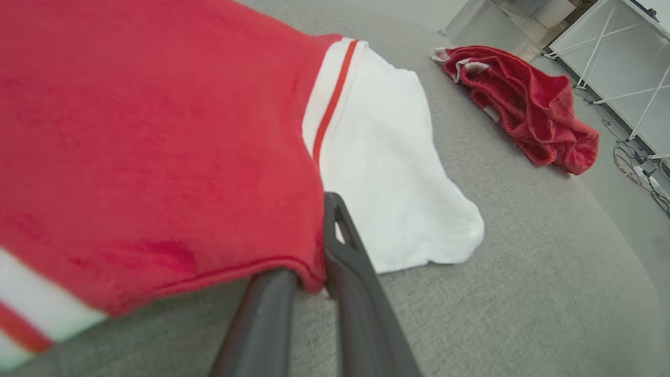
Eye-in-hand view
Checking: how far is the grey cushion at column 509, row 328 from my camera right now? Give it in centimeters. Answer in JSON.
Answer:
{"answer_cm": 17.8}
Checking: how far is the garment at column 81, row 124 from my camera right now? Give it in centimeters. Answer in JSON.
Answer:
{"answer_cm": 8.6}
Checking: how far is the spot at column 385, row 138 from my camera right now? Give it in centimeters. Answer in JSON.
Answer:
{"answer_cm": 15.4}
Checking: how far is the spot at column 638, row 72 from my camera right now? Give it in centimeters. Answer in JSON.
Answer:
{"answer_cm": 254.0}
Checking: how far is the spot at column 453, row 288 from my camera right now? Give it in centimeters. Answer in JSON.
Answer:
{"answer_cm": 16.8}
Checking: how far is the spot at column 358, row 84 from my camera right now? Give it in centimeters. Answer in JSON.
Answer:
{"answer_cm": 15.5}
